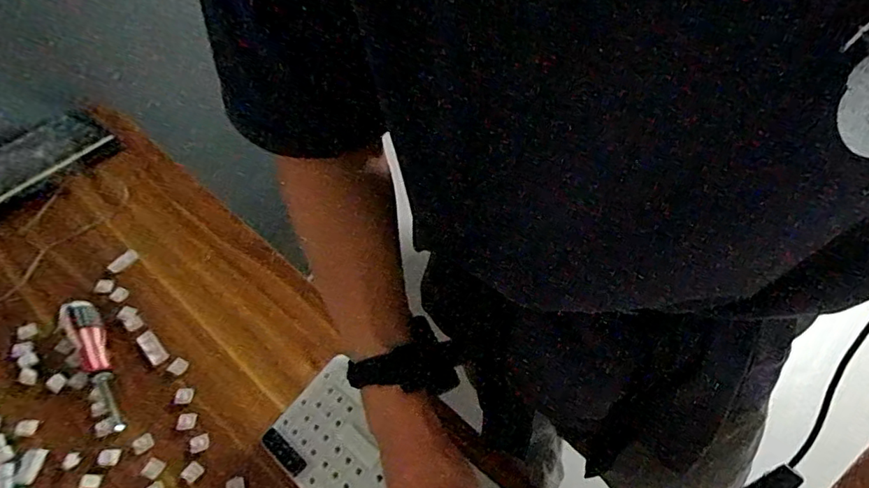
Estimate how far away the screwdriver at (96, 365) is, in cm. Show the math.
Edge pixels: (63, 303), (125, 428)
Actual size across the line of sight ≈ 16.8 cm
Apparent size = √((125 − 63)² + (428 − 303)²) = 140 px
Focal length ≈ 530 px
Depth = focal length × actual size ÷ apparent size = 530 × 16.8 ÷ 140 = 63.6 cm
